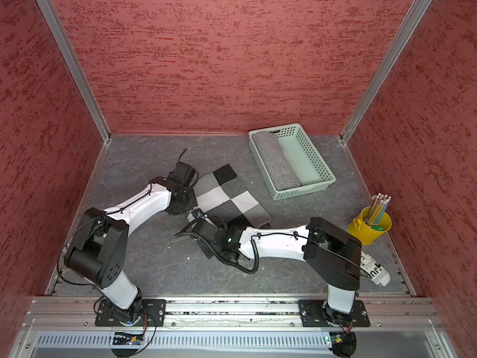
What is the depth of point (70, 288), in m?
0.801
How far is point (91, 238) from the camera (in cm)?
50.6
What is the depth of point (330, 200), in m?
1.014
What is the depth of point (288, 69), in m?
0.988
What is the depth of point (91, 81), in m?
1.043
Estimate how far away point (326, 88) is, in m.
1.062
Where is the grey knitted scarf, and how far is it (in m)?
(269, 144), 1.088 m
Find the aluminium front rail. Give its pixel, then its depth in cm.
(80, 313), 76.9 cm
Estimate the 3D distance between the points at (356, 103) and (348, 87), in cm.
11.1
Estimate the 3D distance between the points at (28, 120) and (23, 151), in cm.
9.6
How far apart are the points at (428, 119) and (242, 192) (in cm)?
66.4
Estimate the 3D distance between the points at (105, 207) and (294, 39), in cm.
94.9
